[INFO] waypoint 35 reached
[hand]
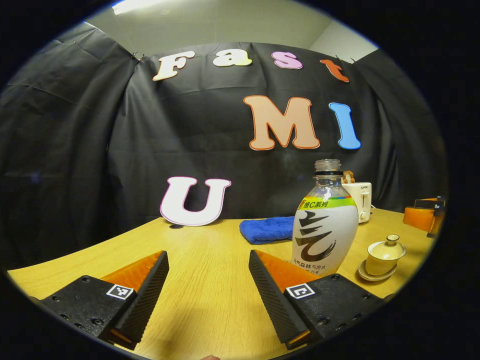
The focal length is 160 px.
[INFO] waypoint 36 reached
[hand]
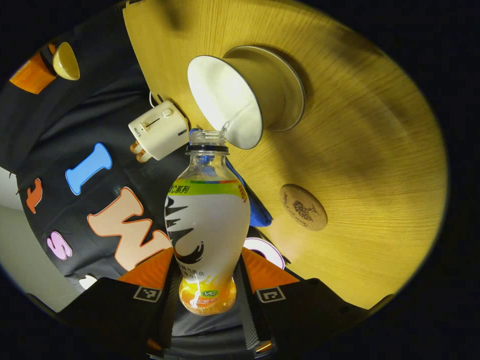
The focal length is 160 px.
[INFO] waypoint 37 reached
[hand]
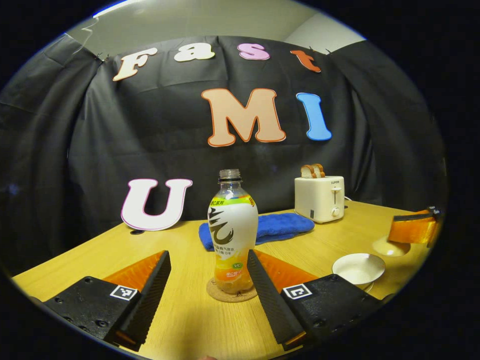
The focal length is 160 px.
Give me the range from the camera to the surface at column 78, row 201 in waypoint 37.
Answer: 0.455m
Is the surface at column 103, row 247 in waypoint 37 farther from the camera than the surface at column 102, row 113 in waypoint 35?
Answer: no
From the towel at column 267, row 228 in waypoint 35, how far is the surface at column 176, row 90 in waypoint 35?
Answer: 0.902m
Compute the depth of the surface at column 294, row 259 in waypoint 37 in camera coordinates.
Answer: 0.283m
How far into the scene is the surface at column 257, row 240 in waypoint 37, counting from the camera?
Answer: 0.388m
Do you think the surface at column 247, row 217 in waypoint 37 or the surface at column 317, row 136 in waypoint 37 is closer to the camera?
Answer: the surface at column 247, row 217 in waypoint 37
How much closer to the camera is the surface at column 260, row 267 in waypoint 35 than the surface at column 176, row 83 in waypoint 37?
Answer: 0.540m
